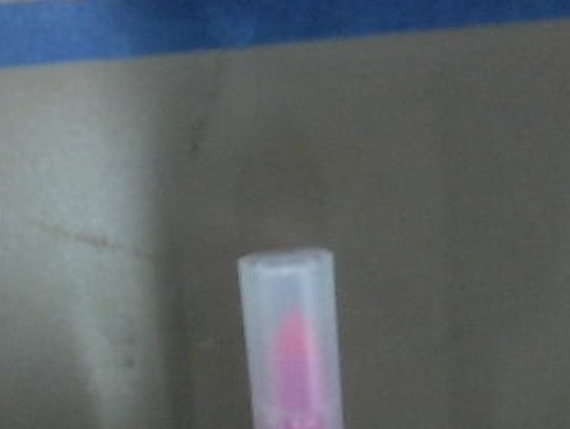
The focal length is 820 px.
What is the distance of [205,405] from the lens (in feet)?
0.473

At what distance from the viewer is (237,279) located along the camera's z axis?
141mm

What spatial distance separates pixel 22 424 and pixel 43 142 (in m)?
0.050

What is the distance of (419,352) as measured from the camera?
0.145m

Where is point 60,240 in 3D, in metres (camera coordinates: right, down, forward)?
(-0.038, 0.004, 0.138)

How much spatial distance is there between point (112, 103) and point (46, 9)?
17mm

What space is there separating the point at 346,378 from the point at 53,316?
5.3cm

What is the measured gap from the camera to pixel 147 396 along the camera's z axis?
5.64 inches

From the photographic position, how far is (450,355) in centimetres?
14.6

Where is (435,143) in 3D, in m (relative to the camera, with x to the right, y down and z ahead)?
(0.025, -0.012, 0.139)

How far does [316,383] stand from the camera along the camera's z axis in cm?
13.7

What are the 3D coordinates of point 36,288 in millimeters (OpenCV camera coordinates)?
(-43, 13, 139)

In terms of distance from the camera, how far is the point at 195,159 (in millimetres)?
137

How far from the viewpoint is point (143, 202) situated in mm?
138

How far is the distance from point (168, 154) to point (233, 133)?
1.1 cm

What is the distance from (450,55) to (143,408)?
80mm

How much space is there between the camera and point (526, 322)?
0.478 feet

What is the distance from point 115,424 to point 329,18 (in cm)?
7.9
